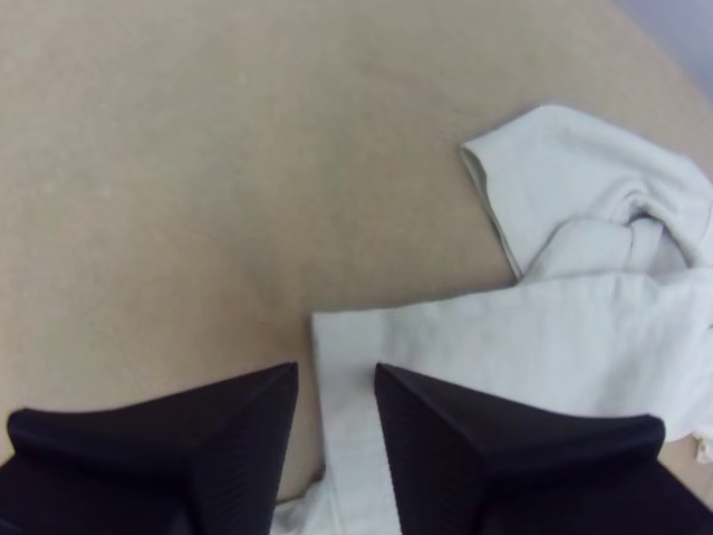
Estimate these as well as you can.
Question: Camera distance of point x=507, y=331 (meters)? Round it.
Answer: 0.14 meters or so.

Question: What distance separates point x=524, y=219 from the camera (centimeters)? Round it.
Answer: I'd say 16 centimeters.

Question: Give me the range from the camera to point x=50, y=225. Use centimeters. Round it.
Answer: 10 centimeters, roughly.

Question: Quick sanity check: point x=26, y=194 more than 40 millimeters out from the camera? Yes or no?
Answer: yes

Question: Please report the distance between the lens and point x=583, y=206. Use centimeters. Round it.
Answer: 17 centimeters.

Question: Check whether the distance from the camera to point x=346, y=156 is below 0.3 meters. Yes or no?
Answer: yes

